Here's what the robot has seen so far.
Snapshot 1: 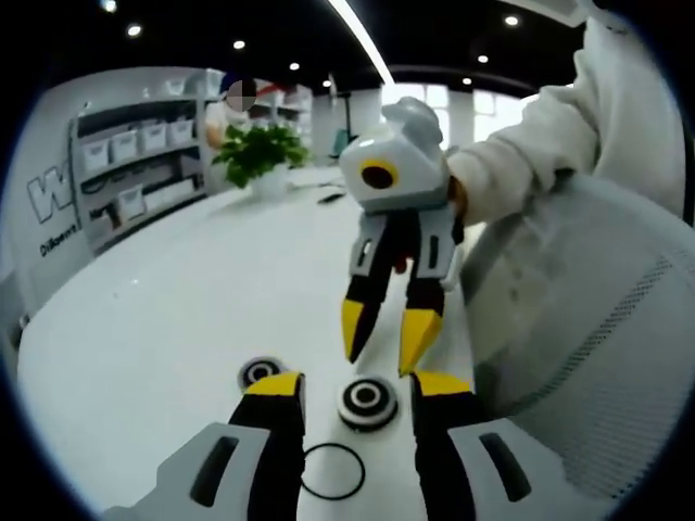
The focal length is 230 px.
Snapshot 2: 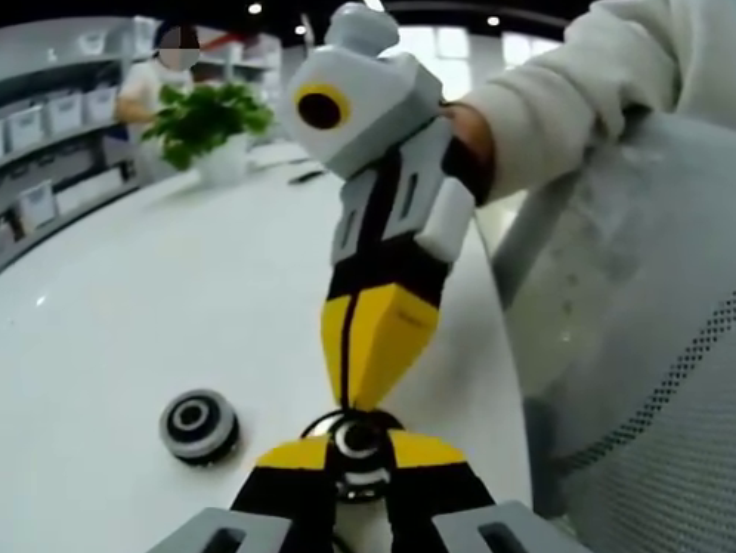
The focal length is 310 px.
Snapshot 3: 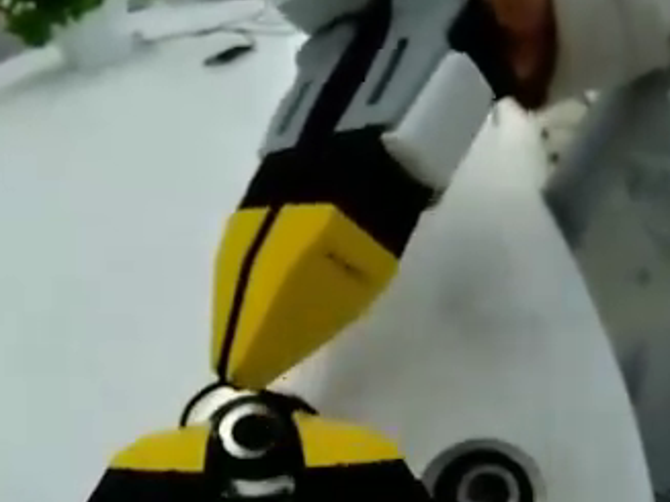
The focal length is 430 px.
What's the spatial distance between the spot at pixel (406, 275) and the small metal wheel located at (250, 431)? Roughly 11.3 cm in a straight line.
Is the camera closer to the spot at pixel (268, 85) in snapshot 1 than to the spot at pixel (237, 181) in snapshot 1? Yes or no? No
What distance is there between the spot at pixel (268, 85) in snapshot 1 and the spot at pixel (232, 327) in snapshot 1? roughly 446.0 cm
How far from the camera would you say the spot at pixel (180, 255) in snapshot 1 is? 40.8 cm.
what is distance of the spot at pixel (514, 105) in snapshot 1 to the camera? It's 329.7 cm away.
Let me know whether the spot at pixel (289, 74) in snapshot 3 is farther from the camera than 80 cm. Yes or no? No
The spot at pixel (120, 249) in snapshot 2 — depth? I'd say 40.6 cm.
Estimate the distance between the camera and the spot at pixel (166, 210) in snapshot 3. Its depth is about 25.5 cm.
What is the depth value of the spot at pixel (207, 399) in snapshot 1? About 14.4 cm from the camera.
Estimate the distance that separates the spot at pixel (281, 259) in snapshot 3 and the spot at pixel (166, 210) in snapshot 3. The distance is about 18.4 cm.
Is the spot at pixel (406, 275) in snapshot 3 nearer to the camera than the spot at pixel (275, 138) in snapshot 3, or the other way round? The nearer one is the spot at pixel (275, 138) in snapshot 3.
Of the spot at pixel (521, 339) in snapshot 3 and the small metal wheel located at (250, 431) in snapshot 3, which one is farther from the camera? Farther: the spot at pixel (521, 339) in snapshot 3
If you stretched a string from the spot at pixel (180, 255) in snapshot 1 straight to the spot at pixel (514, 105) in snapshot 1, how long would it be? It comes to 613.9 cm.
